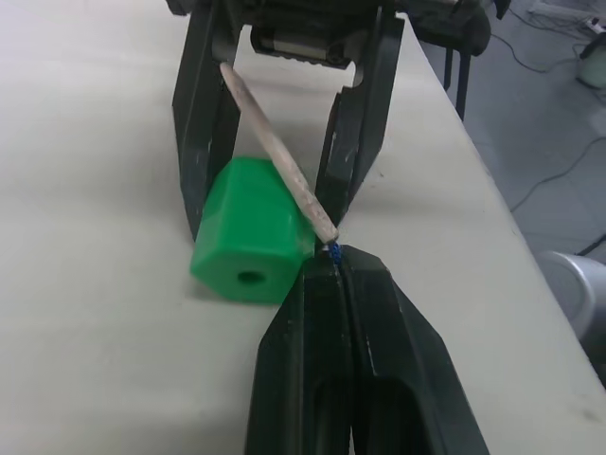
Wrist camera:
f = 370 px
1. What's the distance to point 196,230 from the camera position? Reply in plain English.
The depth of point 196,230 is 105mm.
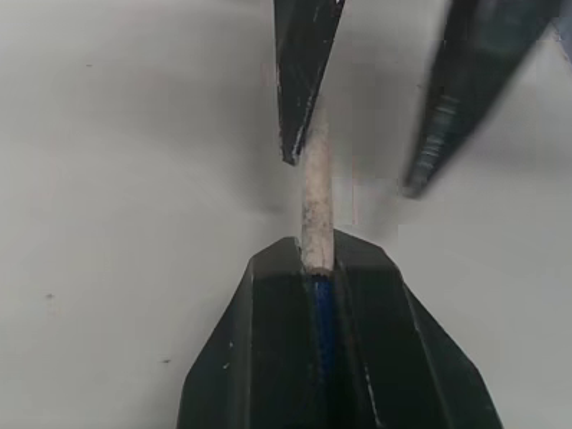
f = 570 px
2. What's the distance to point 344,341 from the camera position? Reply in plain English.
The depth of point 344,341 is 68mm.
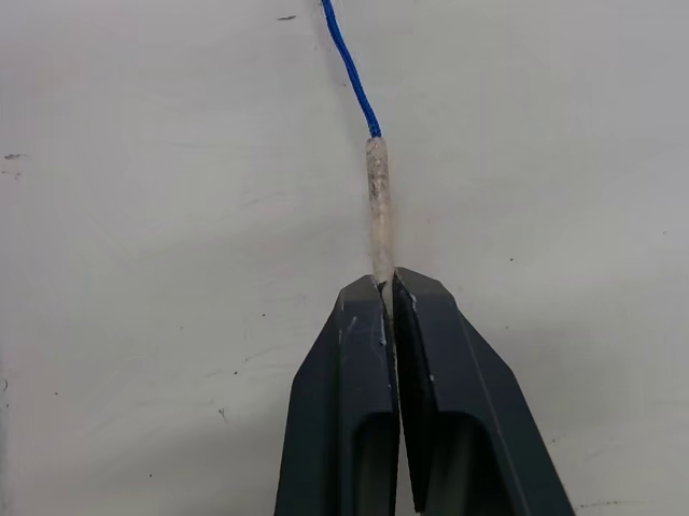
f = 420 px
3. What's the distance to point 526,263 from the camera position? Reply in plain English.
The depth of point 526,263 is 114mm.
